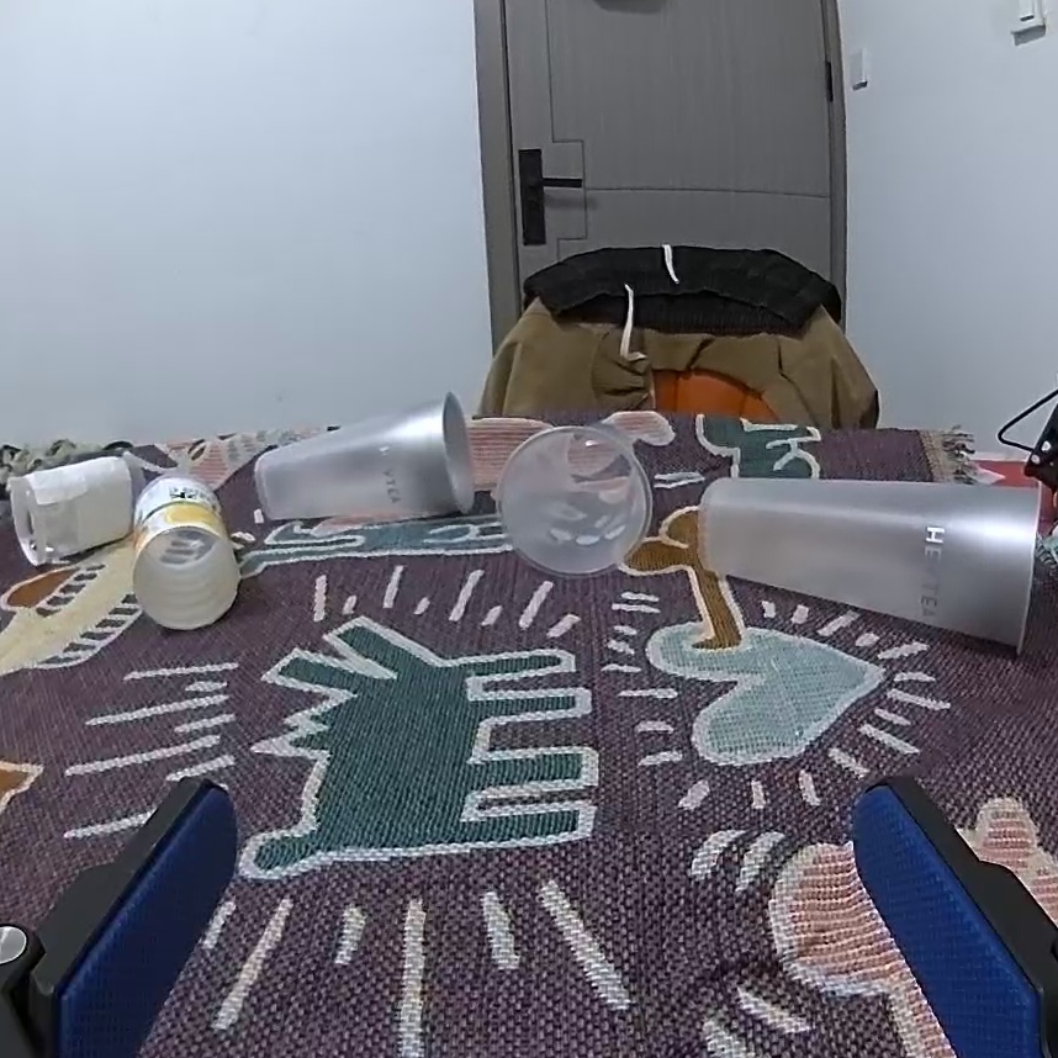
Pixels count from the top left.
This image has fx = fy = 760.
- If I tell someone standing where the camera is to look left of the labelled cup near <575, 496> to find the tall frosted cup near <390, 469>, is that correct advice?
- Yes
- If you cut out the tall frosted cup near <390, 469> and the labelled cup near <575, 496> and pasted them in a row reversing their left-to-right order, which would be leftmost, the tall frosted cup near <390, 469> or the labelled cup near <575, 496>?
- The labelled cup
